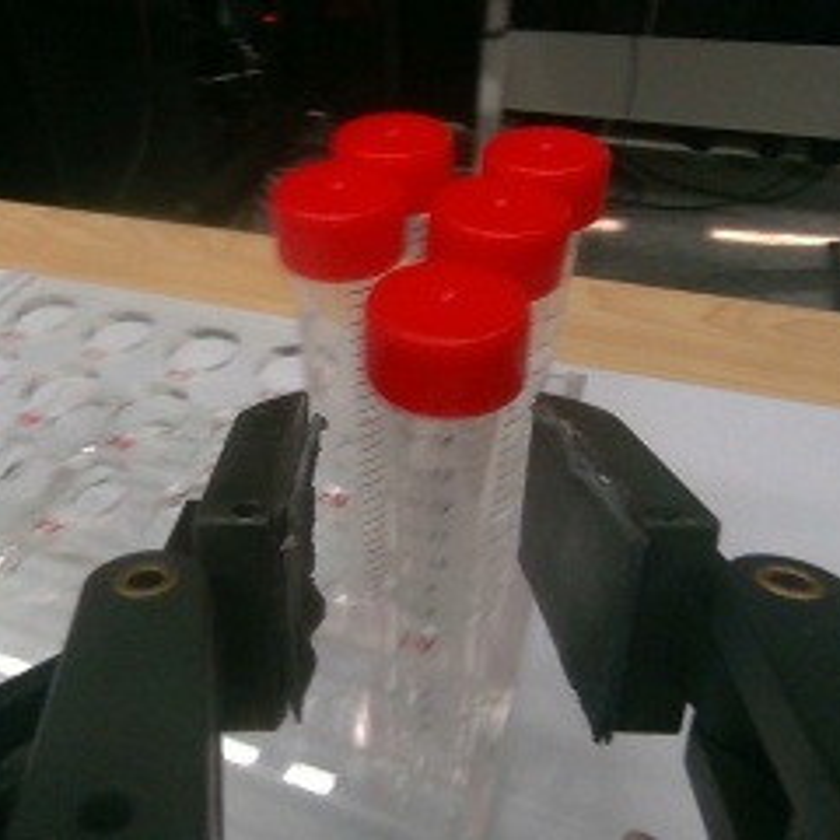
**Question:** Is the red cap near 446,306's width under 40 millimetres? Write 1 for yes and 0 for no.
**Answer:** 1

